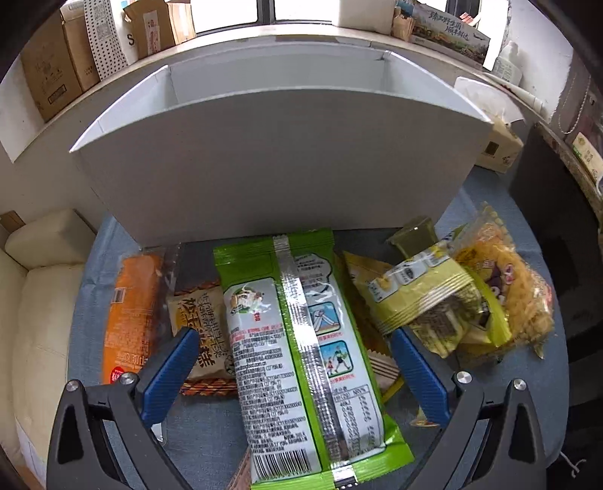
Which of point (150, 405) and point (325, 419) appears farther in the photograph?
point (325, 419)

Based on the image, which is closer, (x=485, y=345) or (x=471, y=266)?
(x=485, y=345)

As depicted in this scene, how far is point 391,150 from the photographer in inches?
4.69

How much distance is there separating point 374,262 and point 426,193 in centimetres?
7.1

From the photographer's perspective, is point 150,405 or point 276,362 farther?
point 276,362

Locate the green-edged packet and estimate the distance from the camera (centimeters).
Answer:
(301, 357), 10.1 centimeters

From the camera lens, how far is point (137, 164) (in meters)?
0.107

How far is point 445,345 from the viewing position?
0.104 meters

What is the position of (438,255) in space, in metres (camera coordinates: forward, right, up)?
(0.110, 0.077, 0.003)

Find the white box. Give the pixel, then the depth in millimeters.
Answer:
(271, 169), 129 millimeters

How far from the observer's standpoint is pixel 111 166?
10.2 cm

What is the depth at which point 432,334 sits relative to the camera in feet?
0.344

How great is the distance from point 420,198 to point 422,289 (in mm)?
88

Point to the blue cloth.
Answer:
[123,445]

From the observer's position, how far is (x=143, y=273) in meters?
0.154

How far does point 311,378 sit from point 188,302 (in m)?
0.097

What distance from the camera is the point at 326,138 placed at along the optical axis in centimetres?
11.2

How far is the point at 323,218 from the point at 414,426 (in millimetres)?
169

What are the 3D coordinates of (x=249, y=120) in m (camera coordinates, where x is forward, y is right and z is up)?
(0.098, -0.024, 0.070)

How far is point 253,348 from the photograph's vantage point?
0.105 metres
